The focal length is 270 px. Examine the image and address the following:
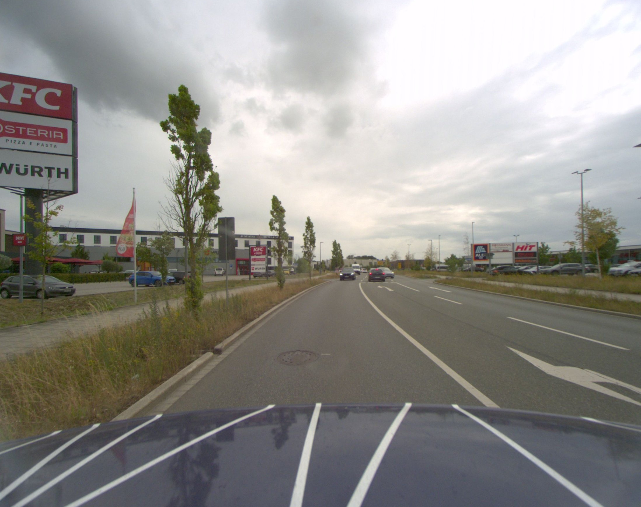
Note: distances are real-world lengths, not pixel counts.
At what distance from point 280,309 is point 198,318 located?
4.16 metres

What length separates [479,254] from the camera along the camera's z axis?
3630 cm

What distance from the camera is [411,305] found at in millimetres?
10890

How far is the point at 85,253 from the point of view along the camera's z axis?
151 ft

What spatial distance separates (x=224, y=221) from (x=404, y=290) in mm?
12415

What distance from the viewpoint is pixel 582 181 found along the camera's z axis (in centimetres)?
2664

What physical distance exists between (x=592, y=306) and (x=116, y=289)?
31.8 m

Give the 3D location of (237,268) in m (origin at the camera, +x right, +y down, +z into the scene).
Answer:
(-21.46, 3.85, 68.23)

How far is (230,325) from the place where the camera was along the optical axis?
667 cm

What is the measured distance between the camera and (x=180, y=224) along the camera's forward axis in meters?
6.56

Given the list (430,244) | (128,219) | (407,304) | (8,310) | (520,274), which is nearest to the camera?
(407,304)

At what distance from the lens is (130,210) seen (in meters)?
16.6

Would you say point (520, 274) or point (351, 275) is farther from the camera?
point (351, 275)

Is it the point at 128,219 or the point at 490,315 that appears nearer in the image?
the point at 490,315

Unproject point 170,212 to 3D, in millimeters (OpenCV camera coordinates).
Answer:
(-3931, -1050, 7026)

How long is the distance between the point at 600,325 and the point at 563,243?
575 inches

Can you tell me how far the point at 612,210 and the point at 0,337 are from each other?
28918 mm

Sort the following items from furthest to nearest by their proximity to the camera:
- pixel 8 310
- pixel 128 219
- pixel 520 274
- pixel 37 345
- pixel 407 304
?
pixel 520 274, pixel 128 219, pixel 8 310, pixel 407 304, pixel 37 345

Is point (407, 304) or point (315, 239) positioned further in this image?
point (315, 239)

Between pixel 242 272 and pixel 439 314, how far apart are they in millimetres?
68774

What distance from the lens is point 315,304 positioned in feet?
40.1

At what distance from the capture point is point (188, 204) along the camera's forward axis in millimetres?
7058

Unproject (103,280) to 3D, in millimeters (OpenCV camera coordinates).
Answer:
(-27235, 3422, 33038)
